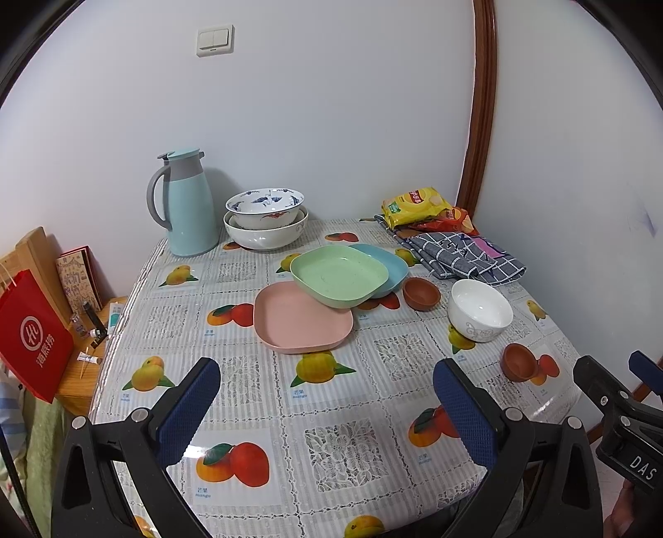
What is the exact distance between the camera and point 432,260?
51.7 centimetres

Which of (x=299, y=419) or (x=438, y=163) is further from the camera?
(x=438, y=163)

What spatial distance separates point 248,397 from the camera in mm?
284

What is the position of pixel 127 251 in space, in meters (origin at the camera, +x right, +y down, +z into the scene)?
(-0.607, -0.112, 0.591)

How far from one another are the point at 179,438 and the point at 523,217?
866 millimetres

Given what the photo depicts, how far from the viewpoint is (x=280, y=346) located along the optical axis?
0.352 m

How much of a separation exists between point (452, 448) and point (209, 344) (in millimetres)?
361

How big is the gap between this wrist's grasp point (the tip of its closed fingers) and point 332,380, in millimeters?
204

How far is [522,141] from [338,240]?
0.655 meters

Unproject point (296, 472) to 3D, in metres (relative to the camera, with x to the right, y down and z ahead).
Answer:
(-0.033, 0.195, 0.216)

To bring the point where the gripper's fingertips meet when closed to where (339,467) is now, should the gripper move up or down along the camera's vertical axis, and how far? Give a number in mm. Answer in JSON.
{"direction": "down", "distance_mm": 158}

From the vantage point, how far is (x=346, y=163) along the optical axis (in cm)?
64.9

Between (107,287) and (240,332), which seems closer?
(240,332)

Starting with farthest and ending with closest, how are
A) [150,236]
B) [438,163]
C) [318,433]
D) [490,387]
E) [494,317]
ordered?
[438,163]
[150,236]
[494,317]
[490,387]
[318,433]

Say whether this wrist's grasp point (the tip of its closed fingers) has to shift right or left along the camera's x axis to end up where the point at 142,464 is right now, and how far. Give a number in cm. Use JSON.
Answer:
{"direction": "left", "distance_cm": 5.0}

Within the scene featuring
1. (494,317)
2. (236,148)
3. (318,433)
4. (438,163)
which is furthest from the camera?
(438,163)

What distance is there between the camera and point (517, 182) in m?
0.570

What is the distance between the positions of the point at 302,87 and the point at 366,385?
2.188 ft

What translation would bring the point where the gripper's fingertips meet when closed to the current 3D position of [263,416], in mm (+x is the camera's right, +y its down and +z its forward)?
(-75, 117, 136)

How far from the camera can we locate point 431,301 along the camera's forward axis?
1.407ft

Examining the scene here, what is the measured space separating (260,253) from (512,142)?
2.670 ft

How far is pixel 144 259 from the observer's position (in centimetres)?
62.5

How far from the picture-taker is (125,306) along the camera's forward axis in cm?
38.3

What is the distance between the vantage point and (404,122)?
605mm

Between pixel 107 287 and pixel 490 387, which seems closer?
pixel 490 387

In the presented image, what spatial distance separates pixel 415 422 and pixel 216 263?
1.548 feet

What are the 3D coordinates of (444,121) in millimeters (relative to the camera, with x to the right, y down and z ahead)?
(373, -532, 621)
